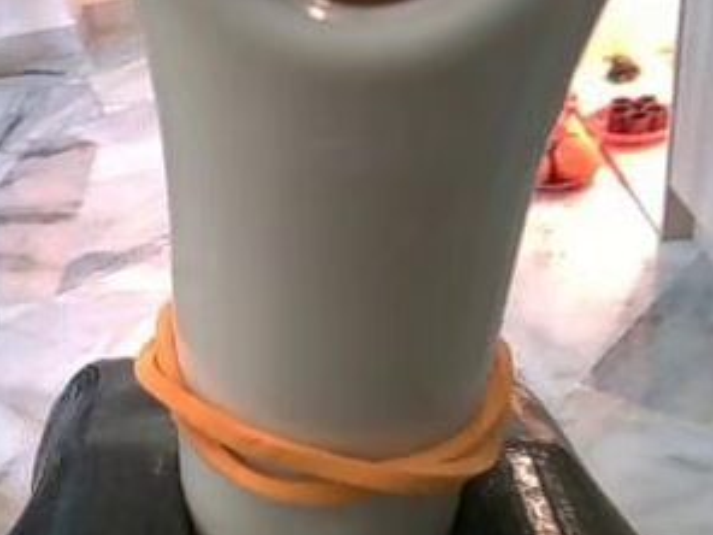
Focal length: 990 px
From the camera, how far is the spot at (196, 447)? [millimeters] 64 millimeters
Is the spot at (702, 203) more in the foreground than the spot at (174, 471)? no
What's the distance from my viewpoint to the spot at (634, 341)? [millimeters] 1411 millimeters
